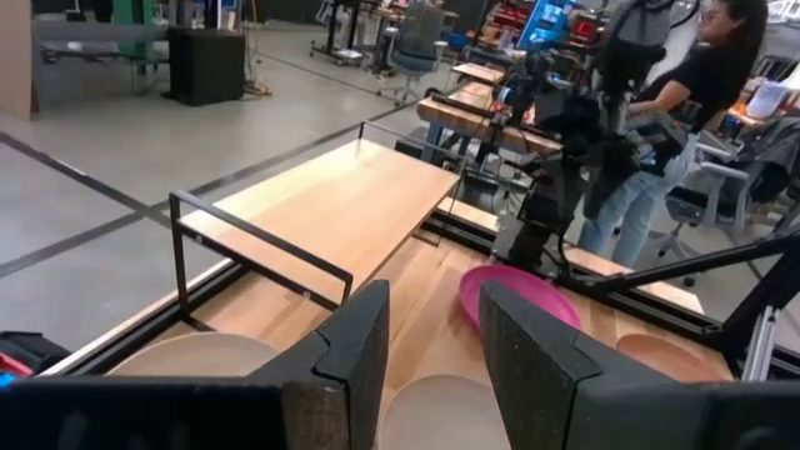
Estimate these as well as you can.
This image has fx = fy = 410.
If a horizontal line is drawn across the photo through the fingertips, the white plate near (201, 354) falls below it.
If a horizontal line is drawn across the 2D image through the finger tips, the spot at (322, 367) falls below it.
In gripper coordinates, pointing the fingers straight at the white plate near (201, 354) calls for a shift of 22.6 centimetres left and 21.9 centimetres down.
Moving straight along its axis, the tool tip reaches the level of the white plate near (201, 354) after 26.2 centimetres.
